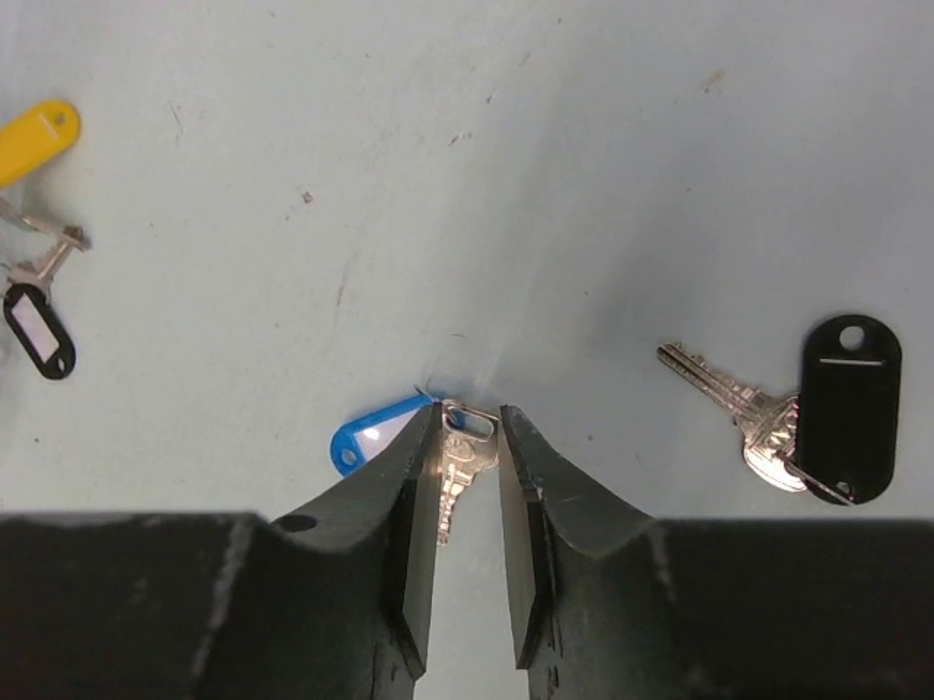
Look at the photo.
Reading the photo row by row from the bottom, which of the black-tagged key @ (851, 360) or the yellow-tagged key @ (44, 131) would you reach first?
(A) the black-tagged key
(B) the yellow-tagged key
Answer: A
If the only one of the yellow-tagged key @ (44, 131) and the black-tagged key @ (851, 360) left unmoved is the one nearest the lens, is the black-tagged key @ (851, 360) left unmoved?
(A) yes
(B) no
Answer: A
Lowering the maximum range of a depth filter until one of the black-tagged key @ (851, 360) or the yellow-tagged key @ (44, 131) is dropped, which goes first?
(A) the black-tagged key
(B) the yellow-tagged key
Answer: B
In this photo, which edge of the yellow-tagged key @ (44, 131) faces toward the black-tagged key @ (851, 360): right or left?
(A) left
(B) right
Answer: B
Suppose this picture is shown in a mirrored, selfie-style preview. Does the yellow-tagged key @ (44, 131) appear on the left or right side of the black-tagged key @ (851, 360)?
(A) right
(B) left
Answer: A
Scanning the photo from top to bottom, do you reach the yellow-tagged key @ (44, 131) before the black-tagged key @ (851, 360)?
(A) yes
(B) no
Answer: A
